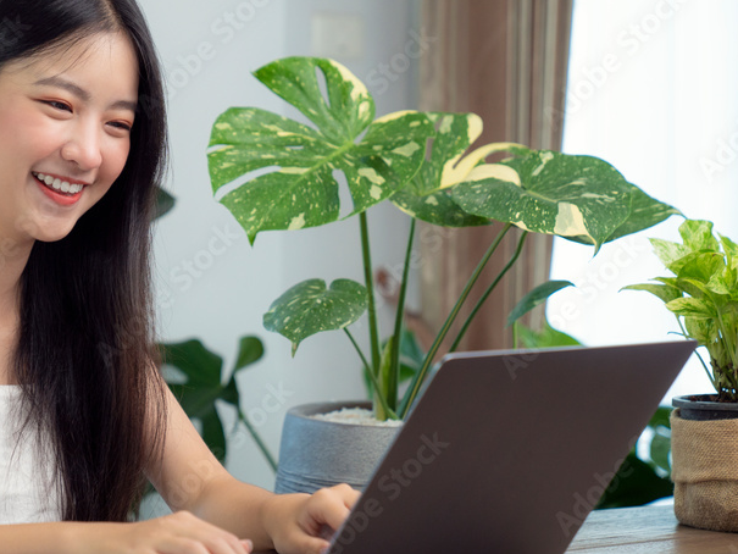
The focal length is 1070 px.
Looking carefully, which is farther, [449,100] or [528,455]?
[449,100]

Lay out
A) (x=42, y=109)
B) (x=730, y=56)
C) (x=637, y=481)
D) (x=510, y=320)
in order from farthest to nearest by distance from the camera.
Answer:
(x=730, y=56)
(x=637, y=481)
(x=510, y=320)
(x=42, y=109)

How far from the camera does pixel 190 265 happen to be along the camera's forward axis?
2680mm

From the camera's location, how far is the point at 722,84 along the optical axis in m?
2.62

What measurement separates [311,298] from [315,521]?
57 cm

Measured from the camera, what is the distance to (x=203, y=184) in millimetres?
2695

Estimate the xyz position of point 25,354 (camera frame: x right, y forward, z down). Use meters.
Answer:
(-0.42, 1.28, 0.09)

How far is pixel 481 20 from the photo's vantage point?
9.67ft

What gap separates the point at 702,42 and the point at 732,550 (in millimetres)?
1819

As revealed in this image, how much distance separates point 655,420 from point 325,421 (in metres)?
0.75

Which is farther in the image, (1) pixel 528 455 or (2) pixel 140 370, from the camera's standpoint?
(2) pixel 140 370

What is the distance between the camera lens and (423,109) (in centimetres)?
304

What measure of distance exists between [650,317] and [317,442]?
1.53 meters

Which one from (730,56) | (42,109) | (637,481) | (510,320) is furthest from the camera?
(730,56)

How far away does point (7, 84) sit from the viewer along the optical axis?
117 cm

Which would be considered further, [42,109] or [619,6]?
[619,6]

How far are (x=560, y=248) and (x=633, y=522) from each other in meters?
1.74

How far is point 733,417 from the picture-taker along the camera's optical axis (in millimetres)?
1211

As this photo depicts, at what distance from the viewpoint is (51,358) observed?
4.26ft

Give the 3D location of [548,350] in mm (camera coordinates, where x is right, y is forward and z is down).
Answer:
(123, 753, 51)

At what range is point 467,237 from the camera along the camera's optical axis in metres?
3.02

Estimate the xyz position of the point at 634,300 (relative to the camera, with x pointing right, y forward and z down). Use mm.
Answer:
(675, 2797, 61)

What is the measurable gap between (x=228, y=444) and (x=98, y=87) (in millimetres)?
1703
